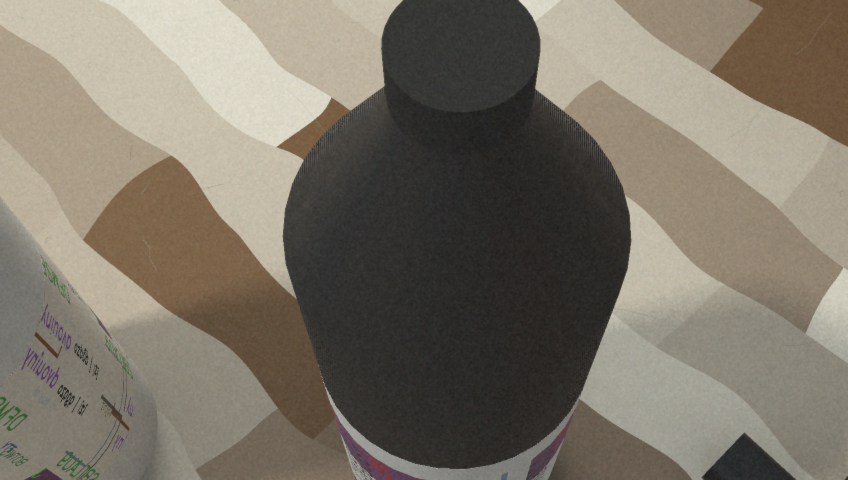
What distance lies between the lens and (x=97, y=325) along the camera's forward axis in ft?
1.385

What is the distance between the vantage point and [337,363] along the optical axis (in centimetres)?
27.8

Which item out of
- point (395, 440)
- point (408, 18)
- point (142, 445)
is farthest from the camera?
point (142, 445)

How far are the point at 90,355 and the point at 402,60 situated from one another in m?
0.241

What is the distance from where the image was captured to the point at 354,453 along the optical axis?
14.92 inches

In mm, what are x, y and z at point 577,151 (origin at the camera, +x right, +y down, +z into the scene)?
(35, -20, 251)

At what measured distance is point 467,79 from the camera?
20.3cm

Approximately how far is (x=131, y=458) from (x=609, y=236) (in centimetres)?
28.1

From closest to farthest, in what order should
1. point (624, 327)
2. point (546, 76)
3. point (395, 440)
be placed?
point (395, 440), point (624, 327), point (546, 76)

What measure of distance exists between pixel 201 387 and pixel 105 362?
0.088m

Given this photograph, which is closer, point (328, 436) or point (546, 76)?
point (328, 436)

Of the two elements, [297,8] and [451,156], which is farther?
[297,8]

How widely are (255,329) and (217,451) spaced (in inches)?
2.34

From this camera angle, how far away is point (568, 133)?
0.250 m

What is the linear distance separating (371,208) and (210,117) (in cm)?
34.6

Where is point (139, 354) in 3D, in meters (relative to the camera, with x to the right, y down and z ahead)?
(-0.132, 0.053, 0.510)

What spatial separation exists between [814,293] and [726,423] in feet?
0.260

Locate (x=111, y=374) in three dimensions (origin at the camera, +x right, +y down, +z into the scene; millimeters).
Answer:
(-121, 52, 427)

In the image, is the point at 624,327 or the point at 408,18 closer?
the point at 408,18

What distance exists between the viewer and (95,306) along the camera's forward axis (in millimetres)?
521

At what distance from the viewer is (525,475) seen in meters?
0.367

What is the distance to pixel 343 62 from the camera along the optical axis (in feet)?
1.892

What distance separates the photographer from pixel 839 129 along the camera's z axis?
55.5 cm
